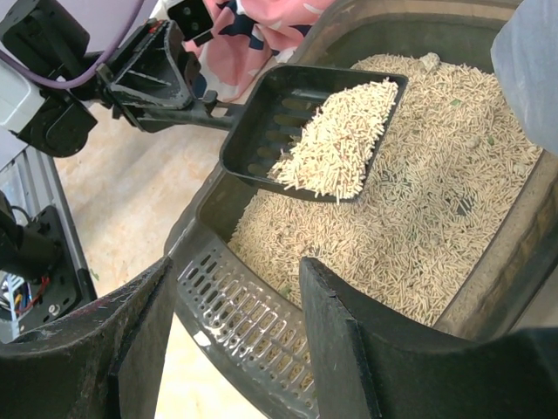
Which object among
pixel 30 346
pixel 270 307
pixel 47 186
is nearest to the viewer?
pixel 30 346

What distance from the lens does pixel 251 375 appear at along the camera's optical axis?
0.265 metres

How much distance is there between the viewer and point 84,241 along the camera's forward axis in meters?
0.507

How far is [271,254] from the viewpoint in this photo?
1.187 feet

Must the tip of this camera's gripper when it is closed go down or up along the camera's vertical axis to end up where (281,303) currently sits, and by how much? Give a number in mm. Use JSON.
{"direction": "down", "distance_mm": 48}

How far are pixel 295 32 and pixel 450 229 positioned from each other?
0.308 metres

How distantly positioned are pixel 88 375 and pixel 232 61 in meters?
0.483

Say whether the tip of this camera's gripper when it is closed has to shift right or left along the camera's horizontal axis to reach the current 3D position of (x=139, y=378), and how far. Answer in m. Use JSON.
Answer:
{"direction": "left", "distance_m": 0.020}

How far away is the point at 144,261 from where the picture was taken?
446 millimetres

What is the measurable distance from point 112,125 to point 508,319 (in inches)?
23.37

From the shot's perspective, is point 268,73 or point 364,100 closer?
point 364,100

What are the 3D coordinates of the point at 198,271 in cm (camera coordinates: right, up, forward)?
(-7.0, -5.3, 32.0)

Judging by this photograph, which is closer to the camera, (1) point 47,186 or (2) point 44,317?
(2) point 44,317

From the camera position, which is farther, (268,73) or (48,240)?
(48,240)

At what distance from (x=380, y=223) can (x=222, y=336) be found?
0.165m

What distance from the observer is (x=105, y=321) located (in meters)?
0.079

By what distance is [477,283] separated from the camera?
231mm

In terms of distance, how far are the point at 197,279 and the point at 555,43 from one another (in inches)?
10.76

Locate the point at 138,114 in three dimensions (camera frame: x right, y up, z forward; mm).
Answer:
(-137, 92, 355)

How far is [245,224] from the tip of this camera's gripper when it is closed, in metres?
0.240

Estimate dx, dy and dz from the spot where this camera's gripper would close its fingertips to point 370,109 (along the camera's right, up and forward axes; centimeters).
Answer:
(7.4, 8.5, 9.9)

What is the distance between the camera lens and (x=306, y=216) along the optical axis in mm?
365

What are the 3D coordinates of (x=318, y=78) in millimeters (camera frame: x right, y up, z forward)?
(29, 98, 284)

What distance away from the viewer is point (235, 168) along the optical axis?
0.921ft

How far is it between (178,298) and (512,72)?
274 millimetres

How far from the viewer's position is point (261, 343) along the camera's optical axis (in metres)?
0.271

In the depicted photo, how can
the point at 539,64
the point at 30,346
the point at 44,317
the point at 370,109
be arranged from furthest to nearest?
the point at 44,317
the point at 370,109
the point at 539,64
the point at 30,346
